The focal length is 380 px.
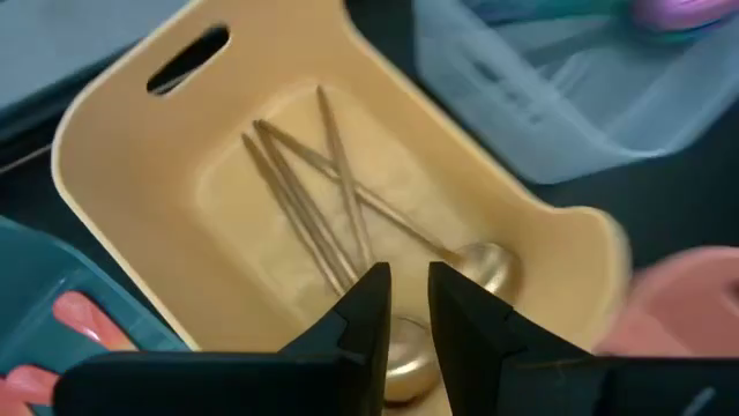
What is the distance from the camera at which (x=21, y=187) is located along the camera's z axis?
0.22 meters

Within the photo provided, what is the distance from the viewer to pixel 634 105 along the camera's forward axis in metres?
0.23

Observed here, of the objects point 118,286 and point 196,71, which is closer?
point 196,71

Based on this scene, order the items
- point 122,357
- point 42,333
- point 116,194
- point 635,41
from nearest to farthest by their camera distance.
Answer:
point 122,357 → point 116,194 → point 42,333 → point 635,41

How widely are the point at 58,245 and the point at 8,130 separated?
0.11m

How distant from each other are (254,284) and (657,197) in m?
0.24

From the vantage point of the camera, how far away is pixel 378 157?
0.720ft

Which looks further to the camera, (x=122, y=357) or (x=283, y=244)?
(x=283, y=244)

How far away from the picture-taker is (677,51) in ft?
0.74

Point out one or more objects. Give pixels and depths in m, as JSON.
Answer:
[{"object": "tan bin", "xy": [137, 184], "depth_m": 0.177}]

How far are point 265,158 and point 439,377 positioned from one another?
156 mm

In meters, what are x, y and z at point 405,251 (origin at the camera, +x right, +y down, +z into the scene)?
(0.019, 0.022, 0.212)

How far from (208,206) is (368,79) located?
0.381 ft

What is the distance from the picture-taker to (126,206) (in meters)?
0.17

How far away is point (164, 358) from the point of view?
0.115 ft

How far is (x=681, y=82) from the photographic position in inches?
8.23

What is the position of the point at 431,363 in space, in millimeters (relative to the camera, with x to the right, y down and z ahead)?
(30, 77, 191)

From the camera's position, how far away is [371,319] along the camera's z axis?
6.9cm
